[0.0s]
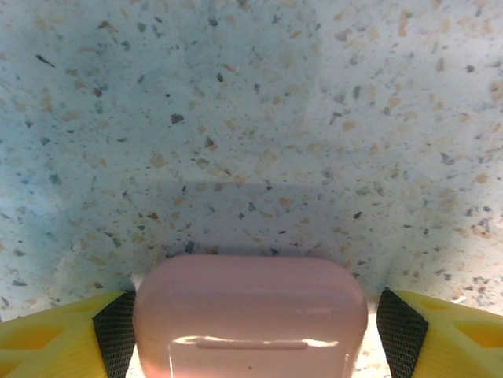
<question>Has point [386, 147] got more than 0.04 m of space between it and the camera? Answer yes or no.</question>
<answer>yes</answer>
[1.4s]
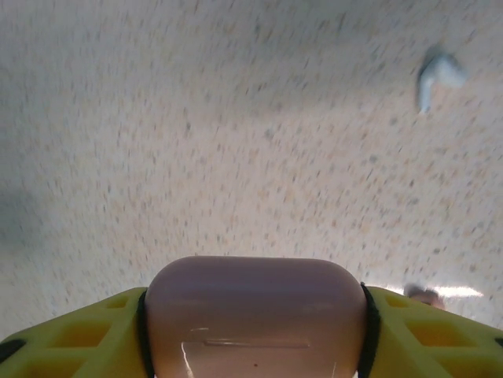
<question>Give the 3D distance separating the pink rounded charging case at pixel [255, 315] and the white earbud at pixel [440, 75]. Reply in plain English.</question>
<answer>That's roughly 0.176 m.</answer>
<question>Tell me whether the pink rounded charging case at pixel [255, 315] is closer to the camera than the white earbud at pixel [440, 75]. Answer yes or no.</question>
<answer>yes</answer>
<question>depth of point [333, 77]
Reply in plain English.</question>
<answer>Somewhere near 0.202 m.</answer>
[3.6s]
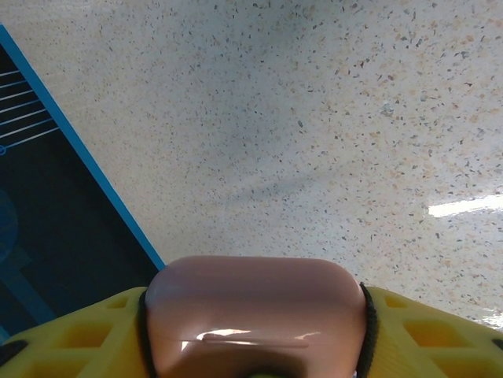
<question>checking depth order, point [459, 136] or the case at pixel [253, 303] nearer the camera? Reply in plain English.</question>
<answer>the case at pixel [253, 303]</answer>
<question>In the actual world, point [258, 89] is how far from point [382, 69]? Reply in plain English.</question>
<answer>Straight line: 0.095 m.</answer>
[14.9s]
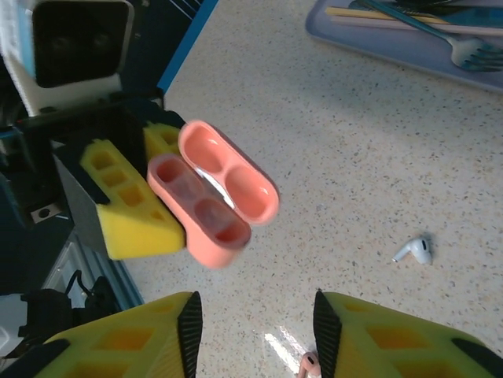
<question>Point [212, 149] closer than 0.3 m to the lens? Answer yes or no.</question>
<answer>yes</answer>
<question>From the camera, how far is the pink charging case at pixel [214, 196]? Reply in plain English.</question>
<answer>It's 0.143 m away.</answer>
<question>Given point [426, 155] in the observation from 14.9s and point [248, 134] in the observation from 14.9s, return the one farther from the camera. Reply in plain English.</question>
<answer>Probably point [248, 134] in the observation from 14.9s.</answer>
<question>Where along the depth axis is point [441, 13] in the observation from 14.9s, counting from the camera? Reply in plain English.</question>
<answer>Approximately 0.311 m.</answer>
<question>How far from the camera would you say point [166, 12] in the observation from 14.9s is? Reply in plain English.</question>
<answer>0.650 m.</answer>
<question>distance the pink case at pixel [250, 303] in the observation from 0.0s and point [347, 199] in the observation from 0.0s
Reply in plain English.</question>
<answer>It comes to 0.036 m.</answer>
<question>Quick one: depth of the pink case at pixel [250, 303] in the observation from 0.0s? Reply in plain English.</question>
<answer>The depth is 0.073 m.</answer>
